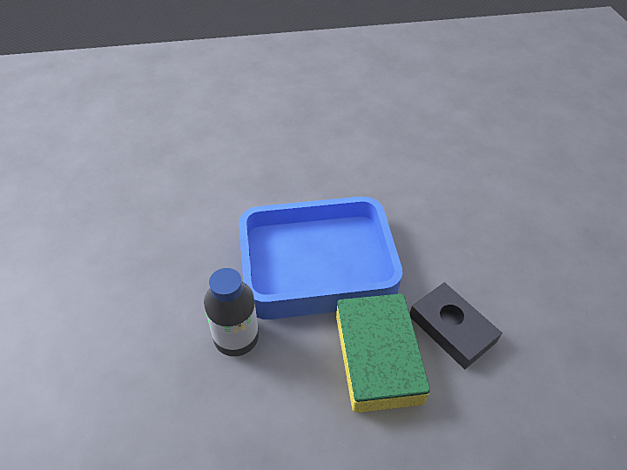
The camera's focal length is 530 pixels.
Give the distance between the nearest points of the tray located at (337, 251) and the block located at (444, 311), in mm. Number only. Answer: 25
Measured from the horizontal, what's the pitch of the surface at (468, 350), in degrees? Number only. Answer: 0
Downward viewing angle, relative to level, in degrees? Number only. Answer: 50
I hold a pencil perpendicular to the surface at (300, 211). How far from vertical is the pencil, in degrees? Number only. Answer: 89
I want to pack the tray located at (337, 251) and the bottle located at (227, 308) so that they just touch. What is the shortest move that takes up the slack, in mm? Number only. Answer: 7
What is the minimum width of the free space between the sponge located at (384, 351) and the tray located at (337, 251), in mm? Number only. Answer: 5
